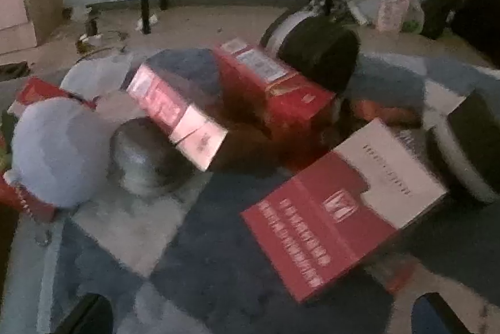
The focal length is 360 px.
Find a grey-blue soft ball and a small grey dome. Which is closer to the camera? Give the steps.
Grey-blue soft ball: at (57, 156), depth: about 16.6 cm
Small grey dome: at (146, 160), depth: about 18.9 cm
Comparison: 16.6 < 18.9
Closer to the camera: grey-blue soft ball
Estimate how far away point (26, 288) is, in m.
0.171
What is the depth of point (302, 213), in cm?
17.5
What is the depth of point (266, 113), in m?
0.203
